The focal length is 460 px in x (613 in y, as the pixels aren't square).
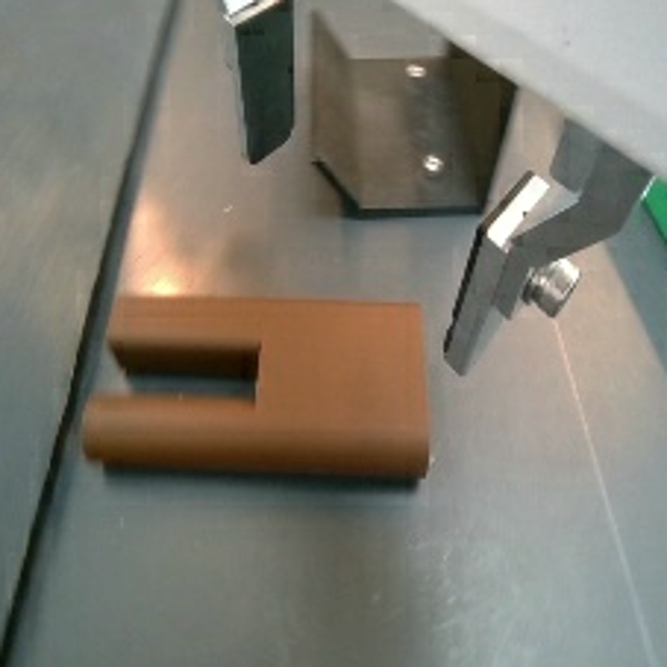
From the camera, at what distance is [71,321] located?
22.9cm

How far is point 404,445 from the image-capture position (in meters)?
0.194

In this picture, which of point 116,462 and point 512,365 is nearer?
point 116,462

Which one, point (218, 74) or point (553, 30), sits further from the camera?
point (218, 74)

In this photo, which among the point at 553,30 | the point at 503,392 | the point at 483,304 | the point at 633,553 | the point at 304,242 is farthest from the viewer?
the point at 304,242

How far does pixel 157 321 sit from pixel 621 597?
0.222 metres

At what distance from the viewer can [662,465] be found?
215 mm

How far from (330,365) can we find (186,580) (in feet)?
0.299

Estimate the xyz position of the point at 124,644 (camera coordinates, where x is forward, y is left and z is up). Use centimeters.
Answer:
(18.1, 8.3, -9.3)

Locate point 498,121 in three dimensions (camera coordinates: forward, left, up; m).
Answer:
(0.244, -0.088, 0.085)

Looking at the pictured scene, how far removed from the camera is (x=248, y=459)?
0.197m

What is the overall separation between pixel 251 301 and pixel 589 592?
0.575ft

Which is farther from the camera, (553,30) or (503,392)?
(503,392)

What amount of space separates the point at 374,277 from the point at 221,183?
0.112 m

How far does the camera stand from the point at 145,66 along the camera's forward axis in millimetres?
329

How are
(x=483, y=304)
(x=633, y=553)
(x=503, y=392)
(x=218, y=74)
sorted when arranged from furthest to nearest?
(x=218, y=74) → (x=503, y=392) → (x=633, y=553) → (x=483, y=304)

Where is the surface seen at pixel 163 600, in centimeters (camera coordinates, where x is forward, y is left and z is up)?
(18.8, 7.0, -8.2)

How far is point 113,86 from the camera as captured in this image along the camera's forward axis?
0.979ft

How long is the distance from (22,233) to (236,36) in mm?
152

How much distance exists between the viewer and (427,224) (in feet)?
0.914

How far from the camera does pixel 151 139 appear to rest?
312 millimetres

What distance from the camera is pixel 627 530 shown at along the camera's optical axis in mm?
202
